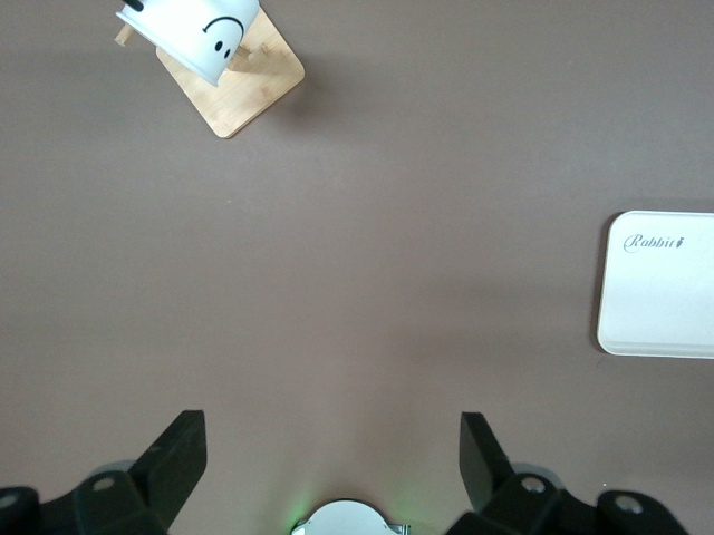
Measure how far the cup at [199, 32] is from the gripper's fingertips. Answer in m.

0.359 m.

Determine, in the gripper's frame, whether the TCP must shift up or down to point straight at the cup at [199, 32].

Up.

